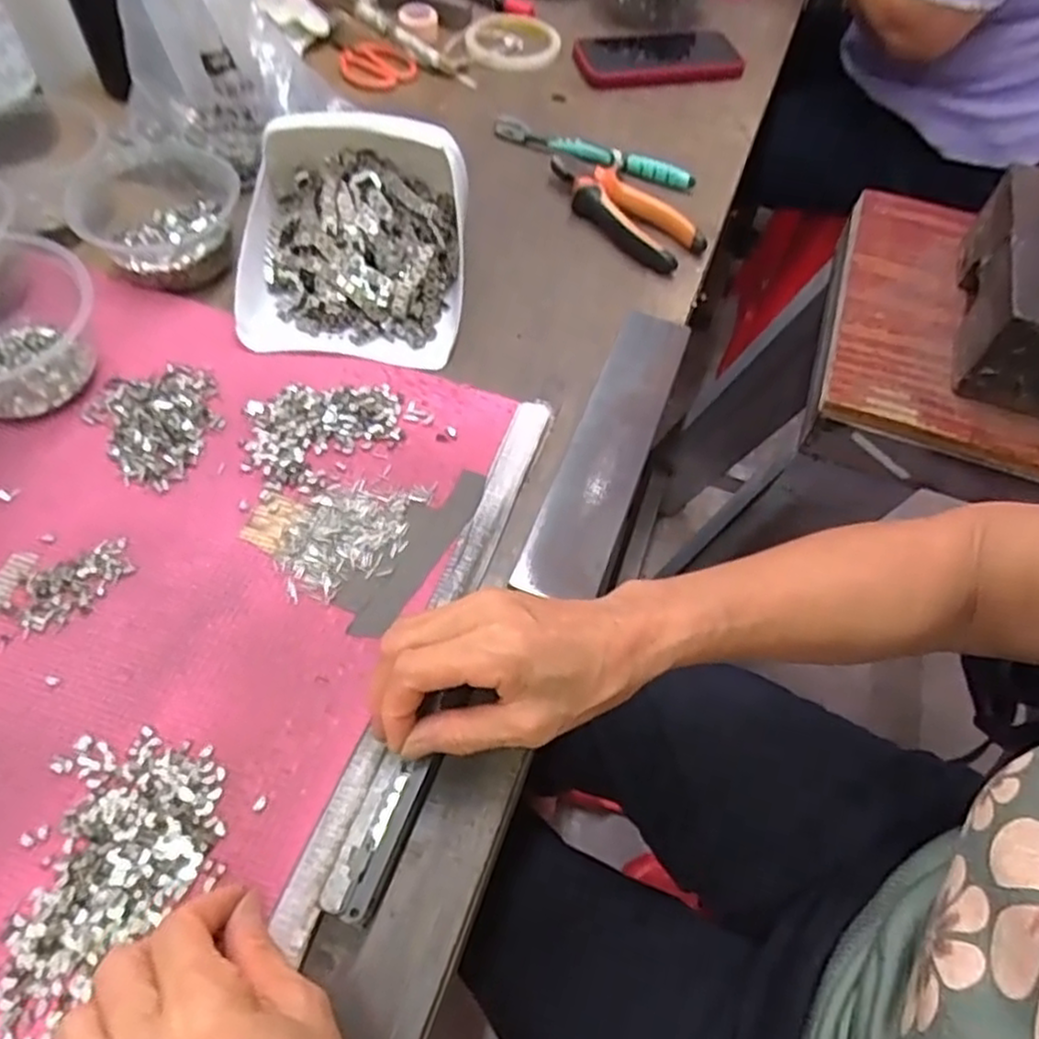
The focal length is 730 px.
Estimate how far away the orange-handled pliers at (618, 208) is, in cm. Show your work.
Edge pixels: (552, 156), (698, 254)
Real size across the view ≈ 14.4 cm
Apparent size = √((698 - 552)² + (254 - 156)²) = 176 px
Distance from the camera = focal length × real size / apparent size = 730 × 14.4 / 176 = 59.7 cm
